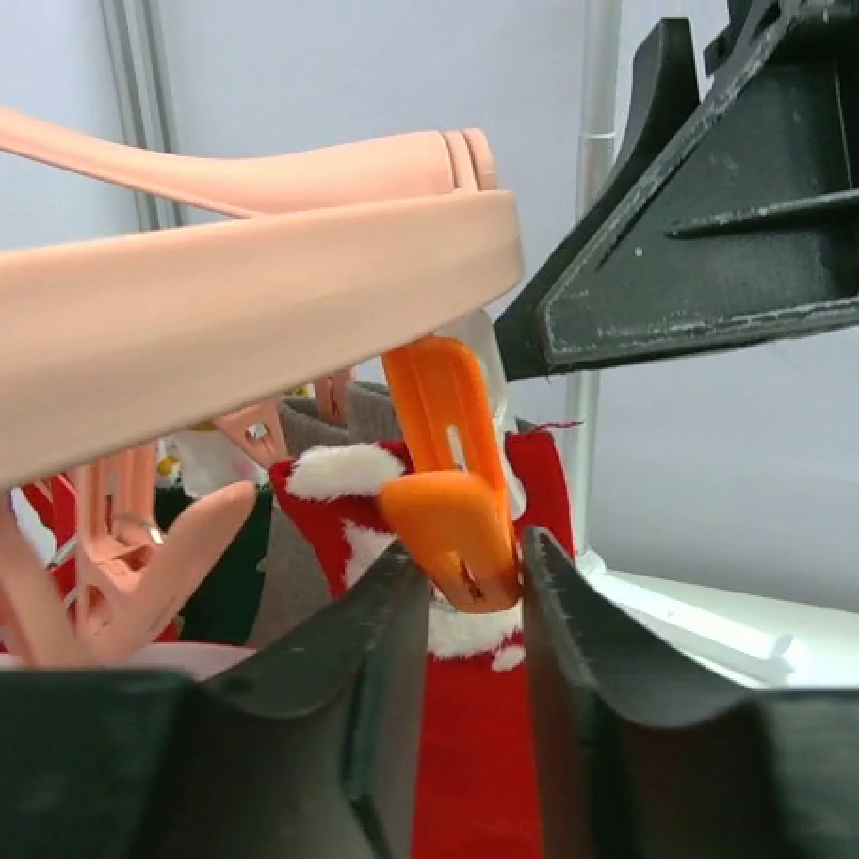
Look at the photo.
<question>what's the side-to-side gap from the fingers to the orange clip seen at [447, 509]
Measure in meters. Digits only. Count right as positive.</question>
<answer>-0.004</answer>
